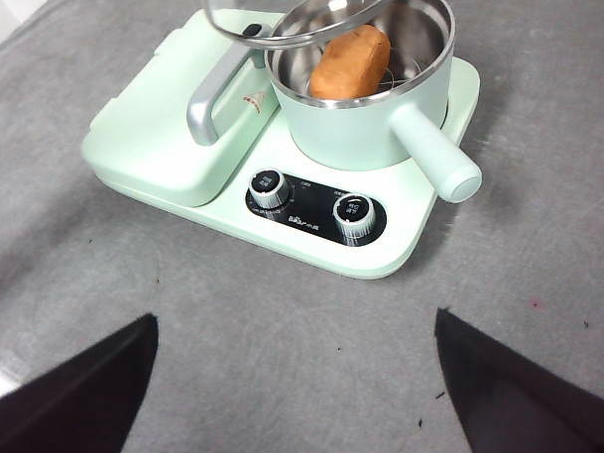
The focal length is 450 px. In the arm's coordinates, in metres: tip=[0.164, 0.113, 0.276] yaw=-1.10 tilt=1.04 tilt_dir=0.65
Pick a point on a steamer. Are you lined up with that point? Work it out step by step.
Steamer: at (366, 102)
Spot straight below the gripper: below the picture
Offset right in the picture ~ 0.021 m
Offset up in the picture ~ 0.223 m
Picture right, in the arm's axes = (cos(yaw), sin(yaw)) = (cos(-1.10), sin(-1.10)) = (0.454, -0.891)
Picture up, in the arm's axes = (-sin(yaw), cos(yaw)) = (0.891, 0.454)
Move = offset right * picture right + offset up * picture up = 0.021 * (0.454, -0.891) + 0.223 * (0.891, 0.454) = (0.208, 0.083) m
Goal = tip + move = (0.164, 0.113) + (0.208, 0.083) = (0.372, 0.196) m
Distance to move = sqrt(0.208**2 + 0.083**2) = 0.224 m
Lined up (within 0.02 m)? 0.224 >= 0.02, so no
